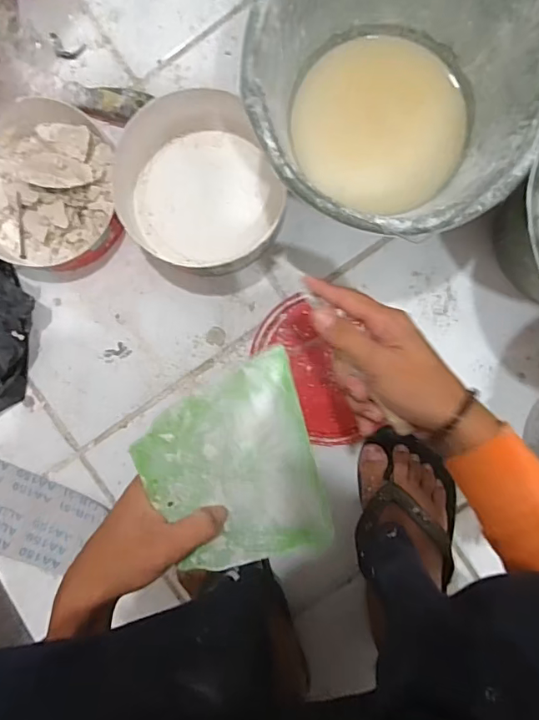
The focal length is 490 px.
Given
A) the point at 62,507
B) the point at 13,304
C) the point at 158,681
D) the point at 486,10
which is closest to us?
the point at 158,681

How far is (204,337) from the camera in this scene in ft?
1.867

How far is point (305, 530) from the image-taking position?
15.69 inches

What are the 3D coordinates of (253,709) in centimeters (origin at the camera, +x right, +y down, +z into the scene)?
(-1.0, 20.8, 29.3)

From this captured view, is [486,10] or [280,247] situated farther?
[280,247]

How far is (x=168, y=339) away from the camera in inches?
22.55

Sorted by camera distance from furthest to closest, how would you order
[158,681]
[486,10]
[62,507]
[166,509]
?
[62,507], [486,10], [166,509], [158,681]

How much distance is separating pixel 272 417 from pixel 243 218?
0.902ft

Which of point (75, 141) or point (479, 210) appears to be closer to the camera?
point (479, 210)

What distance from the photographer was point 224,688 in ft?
0.961

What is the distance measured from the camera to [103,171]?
0.547m

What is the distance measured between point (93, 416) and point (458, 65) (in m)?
0.540

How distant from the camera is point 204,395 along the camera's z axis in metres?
0.349

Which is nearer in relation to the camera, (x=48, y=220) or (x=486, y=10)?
(x=486, y=10)

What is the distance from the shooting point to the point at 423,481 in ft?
1.771

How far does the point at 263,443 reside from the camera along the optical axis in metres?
0.373

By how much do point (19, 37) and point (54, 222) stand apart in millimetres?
215

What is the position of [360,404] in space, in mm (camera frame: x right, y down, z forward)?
(71, 35, 382)

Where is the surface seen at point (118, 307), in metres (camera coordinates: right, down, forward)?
(-0.176, -0.061, 0.573)

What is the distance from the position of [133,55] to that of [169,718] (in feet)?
2.019

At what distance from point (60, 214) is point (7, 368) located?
0.181m

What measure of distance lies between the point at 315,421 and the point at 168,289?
0.750 feet

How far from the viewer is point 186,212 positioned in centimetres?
55.5
